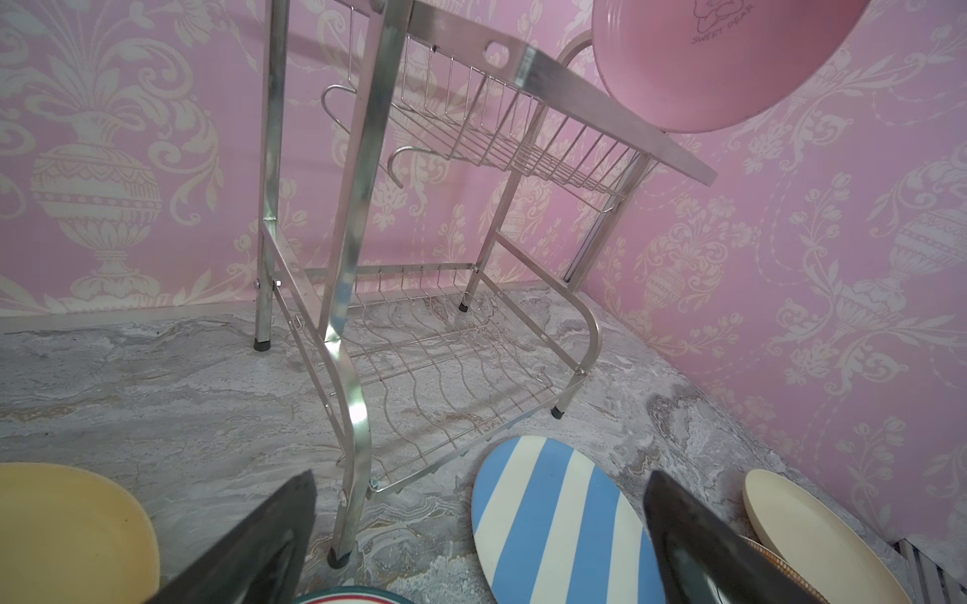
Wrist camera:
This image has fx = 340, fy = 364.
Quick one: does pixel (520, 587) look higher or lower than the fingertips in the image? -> Lower.
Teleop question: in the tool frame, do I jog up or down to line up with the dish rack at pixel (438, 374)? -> Down.
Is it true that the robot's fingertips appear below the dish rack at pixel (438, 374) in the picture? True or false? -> True.
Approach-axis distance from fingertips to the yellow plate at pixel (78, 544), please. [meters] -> About 0.065 m.
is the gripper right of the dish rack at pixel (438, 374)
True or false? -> True.
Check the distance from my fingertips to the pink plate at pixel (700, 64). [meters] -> About 0.385 m.
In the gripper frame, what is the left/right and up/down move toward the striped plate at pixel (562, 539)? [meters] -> Right by 0.085 m, down by 0.269 m.
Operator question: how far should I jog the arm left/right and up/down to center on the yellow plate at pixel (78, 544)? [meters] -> Left by 0.248 m, down by 0.136 m.
